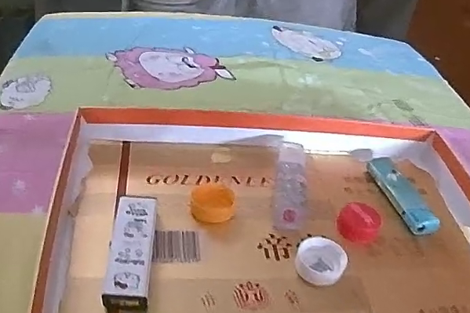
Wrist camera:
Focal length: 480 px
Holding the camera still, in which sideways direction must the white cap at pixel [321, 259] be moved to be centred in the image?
left
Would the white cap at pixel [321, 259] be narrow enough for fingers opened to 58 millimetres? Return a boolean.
true
